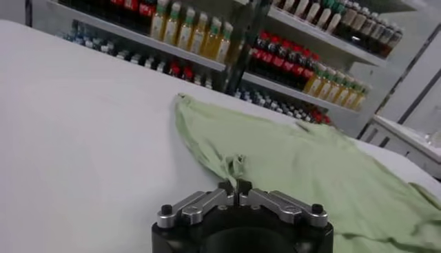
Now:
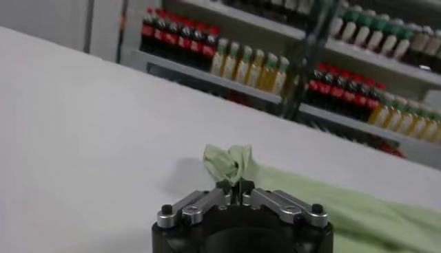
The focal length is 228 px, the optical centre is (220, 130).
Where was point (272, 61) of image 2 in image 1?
[216, 26]
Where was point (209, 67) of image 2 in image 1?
[148, 30]
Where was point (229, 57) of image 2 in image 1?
[169, 19]
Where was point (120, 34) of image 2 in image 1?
out of view
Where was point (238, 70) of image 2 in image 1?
[180, 34]
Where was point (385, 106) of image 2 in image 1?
[318, 77]
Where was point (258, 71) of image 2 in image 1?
[202, 36]
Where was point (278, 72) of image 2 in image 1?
[222, 39]
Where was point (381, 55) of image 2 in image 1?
[317, 27]
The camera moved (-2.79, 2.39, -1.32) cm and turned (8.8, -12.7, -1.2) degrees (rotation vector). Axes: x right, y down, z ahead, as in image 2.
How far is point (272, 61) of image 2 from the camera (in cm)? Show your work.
In image 1: (216, 26)
Lens distortion: small
Without the rotation = (216, 26) rotated by (-8.8, 12.7, 1.2) degrees = (268, 65)
Disparity in x = 268 - 272 = -4 px, too small to triangulate
Depth ≈ 126.2 cm
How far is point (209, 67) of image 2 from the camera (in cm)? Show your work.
In image 1: (148, 30)
Lens distortion: small
Without the rotation = (148, 30) rotated by (-8.8, 12.7, 1.2) degrees = (205, 72)
Disparity in y = 72 - 67 = 5 px, too small to triangulate
Depth ≈ 130.1 cm
